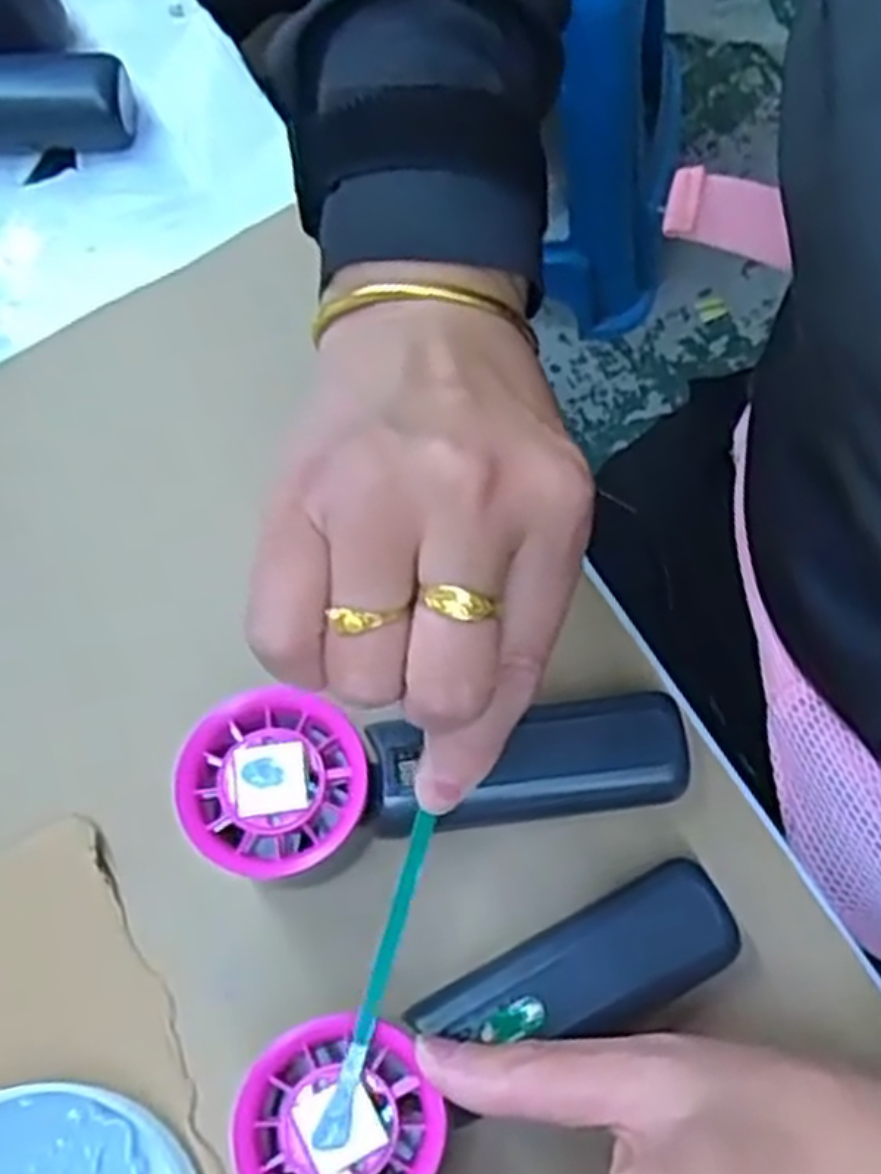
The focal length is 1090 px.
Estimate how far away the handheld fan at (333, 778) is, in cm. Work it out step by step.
Edge pixels: (173, 784), (689, 784)
Physical span ≈ 16.8 cm
Span in pixels = 689 - 173 = 516 px
Depth = focal length × physical span / span in pixels = 1090 × 16.8 / 516 = 35.5 cm
